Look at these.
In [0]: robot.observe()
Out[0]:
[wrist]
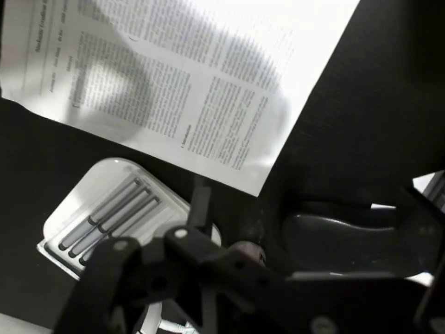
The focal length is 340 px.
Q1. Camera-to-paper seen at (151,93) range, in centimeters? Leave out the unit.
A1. 33.6

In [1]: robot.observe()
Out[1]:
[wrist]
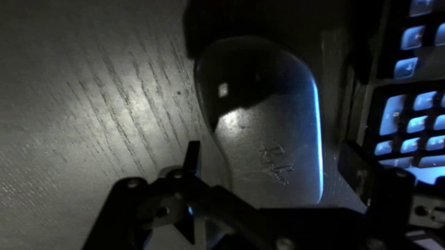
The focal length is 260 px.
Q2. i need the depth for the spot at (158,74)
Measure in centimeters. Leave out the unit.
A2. 17.9

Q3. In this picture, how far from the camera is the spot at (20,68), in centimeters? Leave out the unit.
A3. 16.9

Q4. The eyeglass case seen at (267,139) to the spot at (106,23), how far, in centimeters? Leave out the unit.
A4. 12.8

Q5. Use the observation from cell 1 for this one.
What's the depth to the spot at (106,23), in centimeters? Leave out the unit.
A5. 15.9

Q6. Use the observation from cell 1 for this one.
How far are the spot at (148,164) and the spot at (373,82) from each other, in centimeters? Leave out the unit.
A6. 18.5

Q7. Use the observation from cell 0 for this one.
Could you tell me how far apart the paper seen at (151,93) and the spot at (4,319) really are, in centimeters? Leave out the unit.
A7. 44.3

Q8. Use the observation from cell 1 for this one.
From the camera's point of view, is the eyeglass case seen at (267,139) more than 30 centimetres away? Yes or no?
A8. No

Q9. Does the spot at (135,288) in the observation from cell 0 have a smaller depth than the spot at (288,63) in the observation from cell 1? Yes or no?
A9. Yes

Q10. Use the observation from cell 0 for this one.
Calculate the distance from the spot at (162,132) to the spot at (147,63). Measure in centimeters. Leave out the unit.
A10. 6.9

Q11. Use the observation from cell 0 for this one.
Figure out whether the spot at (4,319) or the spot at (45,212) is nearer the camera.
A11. spot at (45,212)

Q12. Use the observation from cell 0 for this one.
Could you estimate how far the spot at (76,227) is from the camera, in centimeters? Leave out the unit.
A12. 39.9

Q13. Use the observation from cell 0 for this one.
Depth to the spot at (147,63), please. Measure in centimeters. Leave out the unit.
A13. 32.4

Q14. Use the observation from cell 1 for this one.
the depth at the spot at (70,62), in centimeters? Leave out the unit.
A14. 17.0

